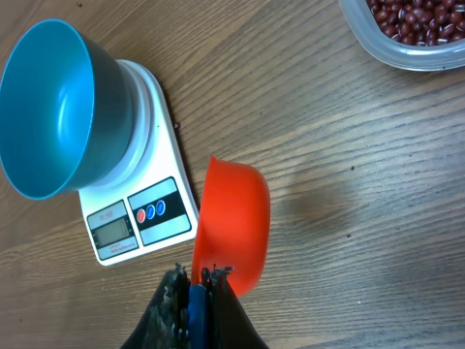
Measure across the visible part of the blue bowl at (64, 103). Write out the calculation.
Real size: about 15.0 cm
Edges: (64, 21), (64, 191)
Size in the image = 191 - 21 = 170 px
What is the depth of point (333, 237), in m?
0.243
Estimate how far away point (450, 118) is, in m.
0.206
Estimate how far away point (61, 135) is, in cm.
36.9
